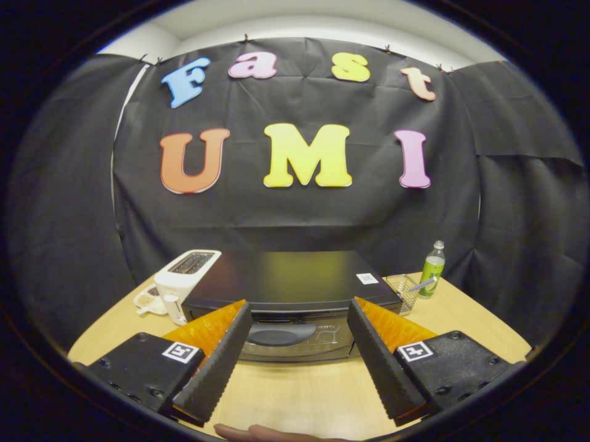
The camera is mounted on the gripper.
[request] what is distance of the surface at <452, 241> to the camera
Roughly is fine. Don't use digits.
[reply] Eighty-two centimetres.
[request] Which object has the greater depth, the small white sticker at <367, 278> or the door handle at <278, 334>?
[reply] The small white sticker.
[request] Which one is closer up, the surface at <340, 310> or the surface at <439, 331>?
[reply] The surface at <340, 310>.
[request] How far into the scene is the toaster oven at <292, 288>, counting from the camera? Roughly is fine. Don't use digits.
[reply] Thirty centimetres.
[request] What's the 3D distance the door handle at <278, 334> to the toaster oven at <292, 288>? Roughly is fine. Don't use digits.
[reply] Ten centimetres.
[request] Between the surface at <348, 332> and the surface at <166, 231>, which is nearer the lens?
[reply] The surface at <348, 332>.
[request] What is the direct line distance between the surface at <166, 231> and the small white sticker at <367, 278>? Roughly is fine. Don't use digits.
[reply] Eighty-three centimetres.
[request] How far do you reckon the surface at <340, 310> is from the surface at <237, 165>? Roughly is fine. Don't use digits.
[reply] Seventy-four centimetres.
